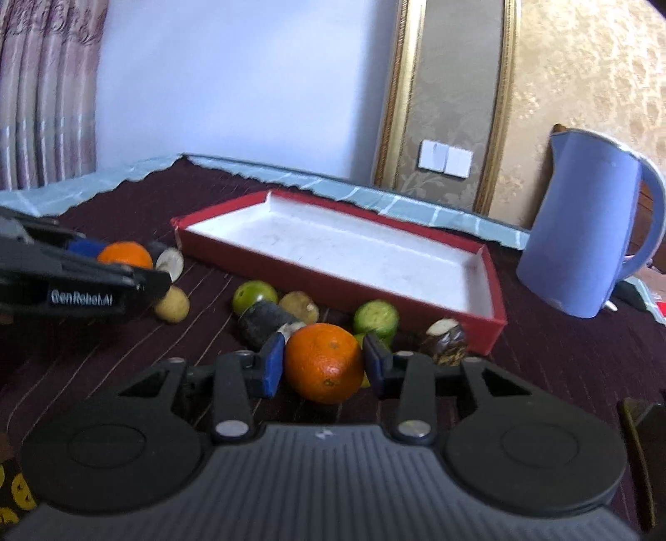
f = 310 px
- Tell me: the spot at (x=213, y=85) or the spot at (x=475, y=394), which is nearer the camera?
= spot at (x=475, y=394)
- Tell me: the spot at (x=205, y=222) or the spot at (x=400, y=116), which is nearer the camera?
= spot at (x=205, y=222)
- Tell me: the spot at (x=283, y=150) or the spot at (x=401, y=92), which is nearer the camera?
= spot at (x=401, y=92)
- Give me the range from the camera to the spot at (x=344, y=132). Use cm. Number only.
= 99.0
